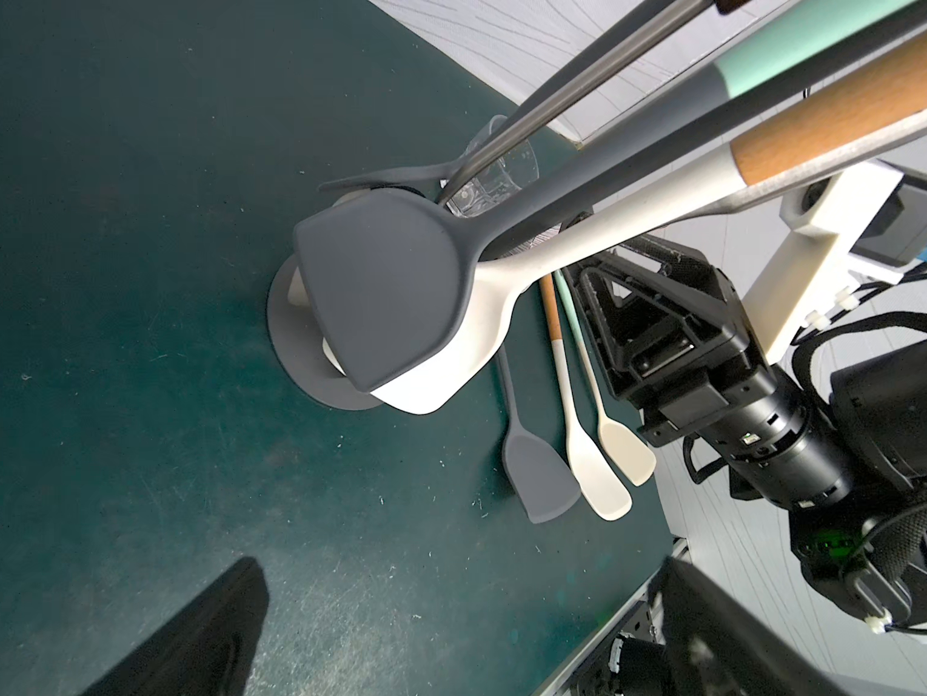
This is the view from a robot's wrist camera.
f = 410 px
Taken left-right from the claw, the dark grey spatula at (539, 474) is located 8.3 cm to the right.
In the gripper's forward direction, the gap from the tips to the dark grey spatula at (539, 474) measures 27.5 cm.
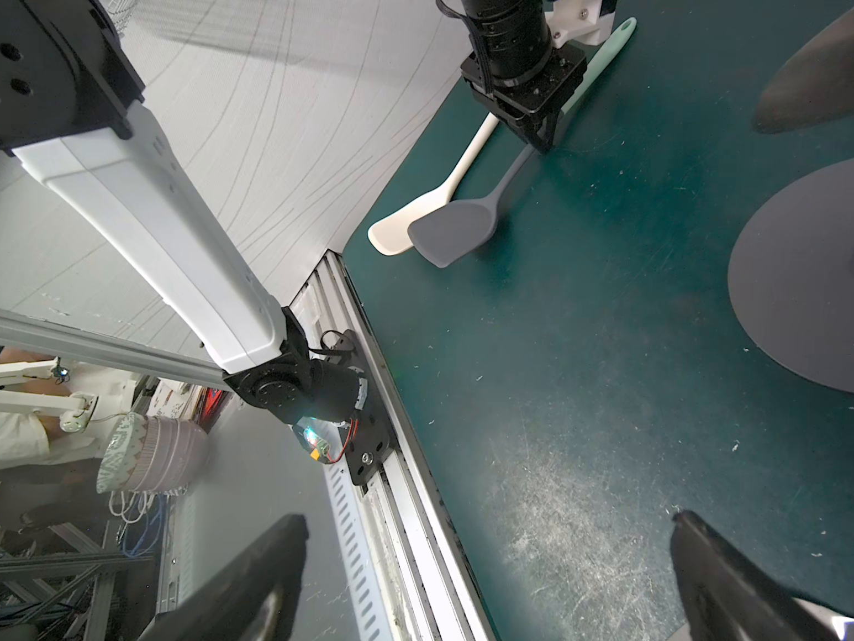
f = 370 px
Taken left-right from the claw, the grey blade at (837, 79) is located 14.5 cm to the right.
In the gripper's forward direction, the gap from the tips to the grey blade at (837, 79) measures 11.9 cm.
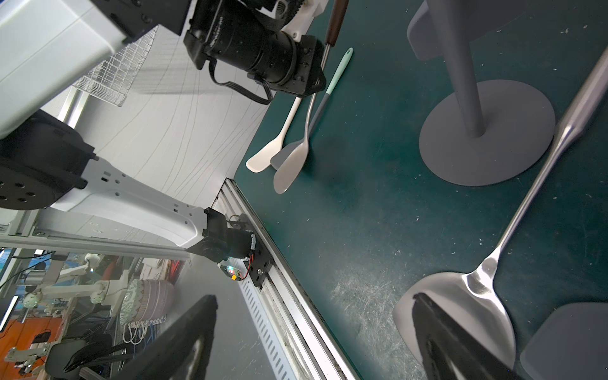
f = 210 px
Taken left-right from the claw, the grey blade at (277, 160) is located 8.5 cm to the left.
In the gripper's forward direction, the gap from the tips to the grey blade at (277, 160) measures 42.2 cm.
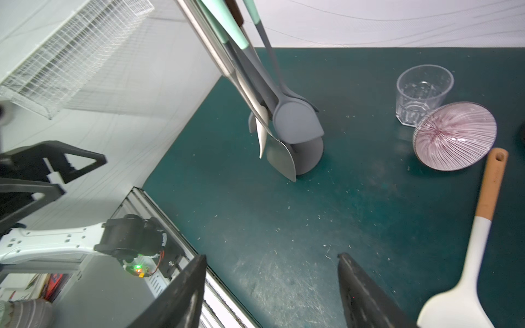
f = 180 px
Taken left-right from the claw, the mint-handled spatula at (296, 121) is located 5.0 cm to the right.
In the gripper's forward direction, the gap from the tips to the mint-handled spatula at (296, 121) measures 28.9 cm.
